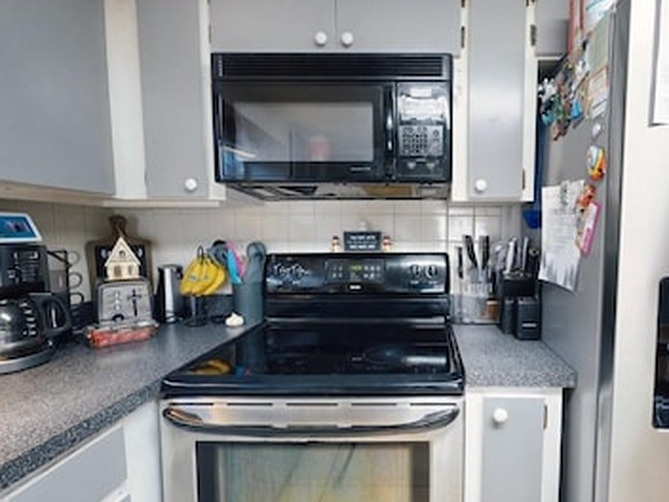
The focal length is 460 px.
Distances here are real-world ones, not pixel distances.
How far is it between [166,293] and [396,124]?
1.09 meters

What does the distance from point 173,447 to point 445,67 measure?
4.27 ft

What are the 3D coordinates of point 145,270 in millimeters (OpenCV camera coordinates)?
(-686, 89, 1970)

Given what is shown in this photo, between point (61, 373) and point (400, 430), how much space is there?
0.86 m

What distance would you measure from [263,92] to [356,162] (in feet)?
1.19

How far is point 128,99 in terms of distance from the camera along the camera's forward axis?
169cm

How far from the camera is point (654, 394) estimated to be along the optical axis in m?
0.82

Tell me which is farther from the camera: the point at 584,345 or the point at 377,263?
the point at 377,263

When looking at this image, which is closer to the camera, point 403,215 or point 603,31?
point 603,31

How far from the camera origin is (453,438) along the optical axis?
1.09 meters

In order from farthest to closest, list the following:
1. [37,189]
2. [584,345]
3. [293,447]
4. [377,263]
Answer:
[377,263] > [37,189] > [293,447] > [584,345]

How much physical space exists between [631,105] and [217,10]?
51.1 inches

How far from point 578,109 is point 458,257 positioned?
0.80 meters

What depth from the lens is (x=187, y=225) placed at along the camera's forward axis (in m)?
2.01

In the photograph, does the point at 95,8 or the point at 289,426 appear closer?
the point at 289,426

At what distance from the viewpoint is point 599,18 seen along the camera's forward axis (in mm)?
1034

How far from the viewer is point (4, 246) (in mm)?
1371

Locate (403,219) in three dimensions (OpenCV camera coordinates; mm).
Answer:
(295, -119, 1817)

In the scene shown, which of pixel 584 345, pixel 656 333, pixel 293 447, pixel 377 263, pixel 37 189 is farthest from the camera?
pixel 377 263

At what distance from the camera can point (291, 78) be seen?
1506 mm

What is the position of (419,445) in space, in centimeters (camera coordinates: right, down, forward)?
(22, 49, 111)

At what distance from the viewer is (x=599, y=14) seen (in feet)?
3.51

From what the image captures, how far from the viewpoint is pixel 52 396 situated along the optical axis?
1.14 metres
